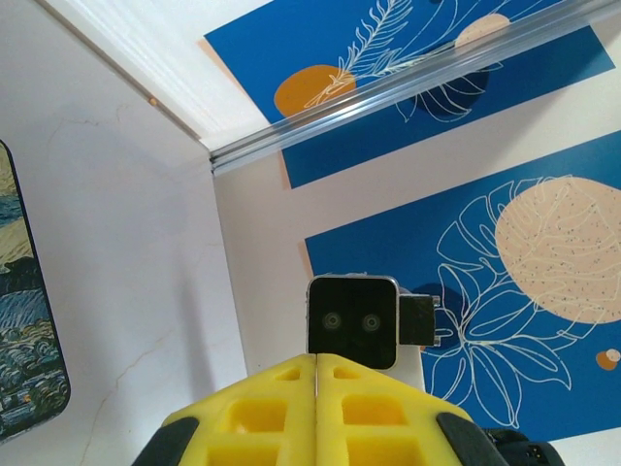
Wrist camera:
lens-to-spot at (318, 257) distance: 29in.
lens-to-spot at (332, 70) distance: 27in.
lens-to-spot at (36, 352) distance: 8in.
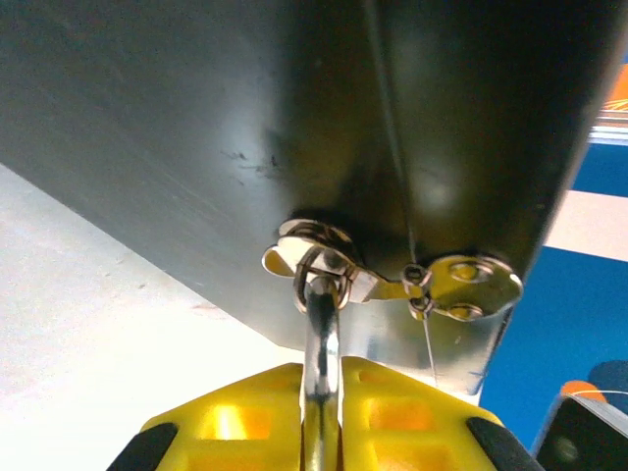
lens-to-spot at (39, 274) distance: 4in.
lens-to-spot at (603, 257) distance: 24in.
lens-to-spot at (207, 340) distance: 6in.
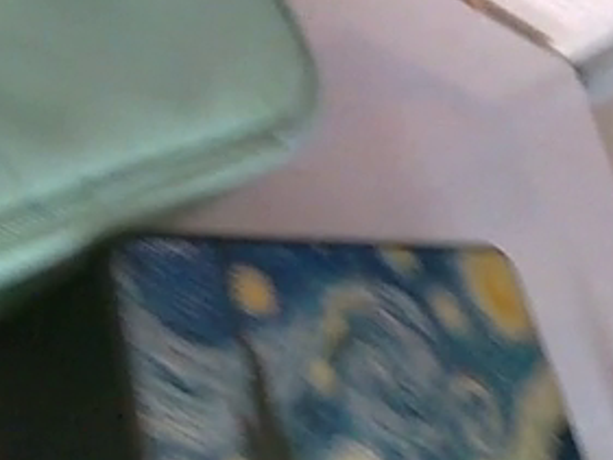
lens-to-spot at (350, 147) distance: 21in.
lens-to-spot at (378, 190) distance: 21in.
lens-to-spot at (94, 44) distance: 11in.
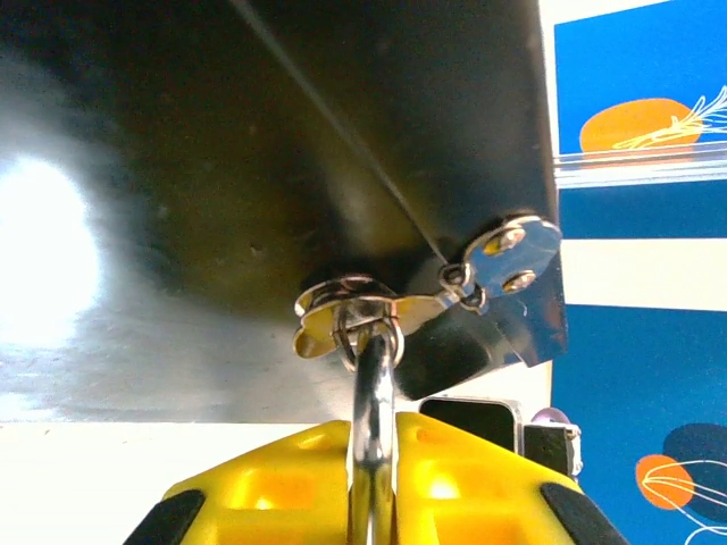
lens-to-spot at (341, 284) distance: 3in.
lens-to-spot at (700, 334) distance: 23in.
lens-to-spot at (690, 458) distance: 21in.
